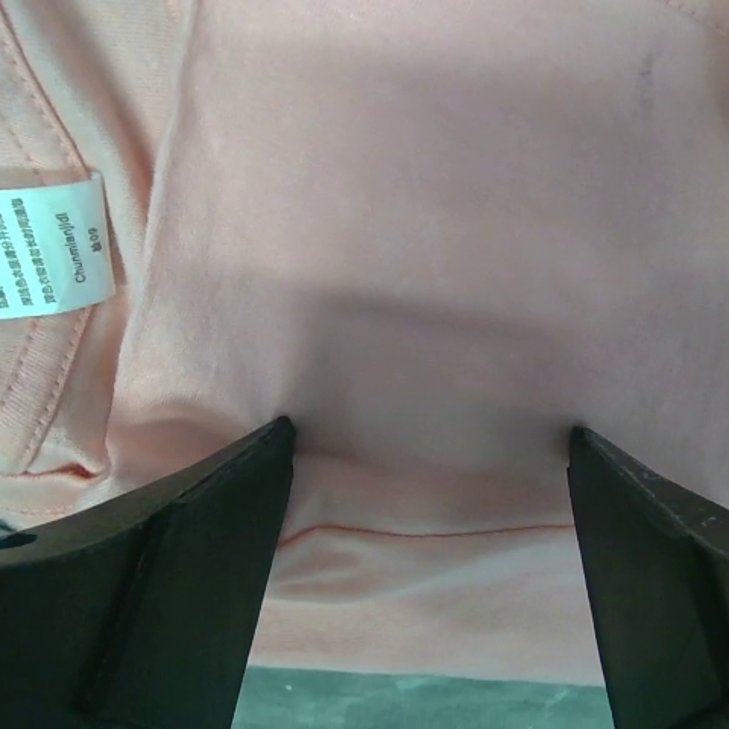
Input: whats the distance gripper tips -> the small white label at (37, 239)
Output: 9.6 centimetres
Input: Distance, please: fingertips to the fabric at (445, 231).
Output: 5.2 centimetres
